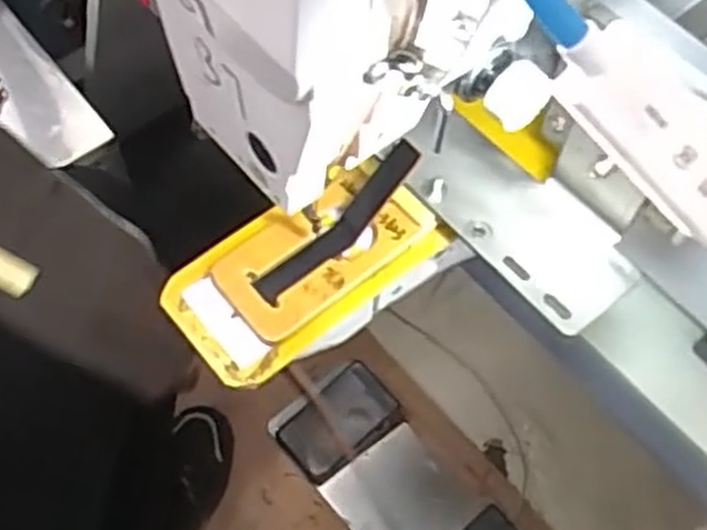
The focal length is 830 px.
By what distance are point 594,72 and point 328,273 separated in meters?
0.205

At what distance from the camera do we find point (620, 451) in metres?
1.133

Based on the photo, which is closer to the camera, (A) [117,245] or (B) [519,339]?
(A) [117,245]

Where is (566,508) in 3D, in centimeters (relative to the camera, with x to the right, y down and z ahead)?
(28.2, 32.4, 112.6)

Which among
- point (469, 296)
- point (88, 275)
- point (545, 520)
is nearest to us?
point (88, 275)

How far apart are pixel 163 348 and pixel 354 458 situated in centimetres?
67.6

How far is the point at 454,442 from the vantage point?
115.1 cm

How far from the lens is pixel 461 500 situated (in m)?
1.083

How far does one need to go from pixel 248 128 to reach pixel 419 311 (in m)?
0.952

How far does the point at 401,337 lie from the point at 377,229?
32.12 inches

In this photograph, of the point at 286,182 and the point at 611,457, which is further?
the point at 611,457

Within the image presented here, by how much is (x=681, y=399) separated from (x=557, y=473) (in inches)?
25.01

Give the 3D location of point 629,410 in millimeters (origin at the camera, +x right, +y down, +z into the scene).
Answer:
(167, 88, 516)

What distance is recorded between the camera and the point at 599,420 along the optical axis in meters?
1.150

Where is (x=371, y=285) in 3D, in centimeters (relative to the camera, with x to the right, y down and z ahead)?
(0.9, 1.0, 40.0)

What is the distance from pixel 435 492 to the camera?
1.086m

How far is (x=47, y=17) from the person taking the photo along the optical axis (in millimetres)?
1117

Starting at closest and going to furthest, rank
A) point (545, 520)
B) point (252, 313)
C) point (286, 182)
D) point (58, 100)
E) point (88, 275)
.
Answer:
point (286, 182)
point (252, 313)
point (88, 275)
point (58, 100)
point (545, 520)

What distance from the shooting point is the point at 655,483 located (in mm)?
1106

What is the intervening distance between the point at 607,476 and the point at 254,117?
0.975 m

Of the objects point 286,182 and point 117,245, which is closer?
point 286,182

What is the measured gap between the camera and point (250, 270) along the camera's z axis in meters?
0.396

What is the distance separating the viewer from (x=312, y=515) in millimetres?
1081
